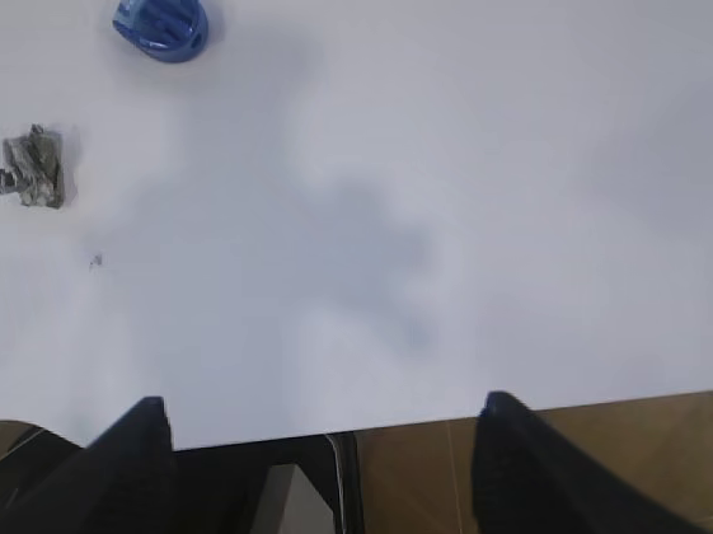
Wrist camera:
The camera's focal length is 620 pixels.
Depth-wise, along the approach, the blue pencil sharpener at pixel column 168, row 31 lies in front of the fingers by 21.6 centimeters.
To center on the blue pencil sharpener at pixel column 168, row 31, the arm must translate left.
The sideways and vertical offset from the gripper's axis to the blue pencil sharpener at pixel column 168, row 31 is 6.6 centimeters to the left and 5.8 centimeters up.
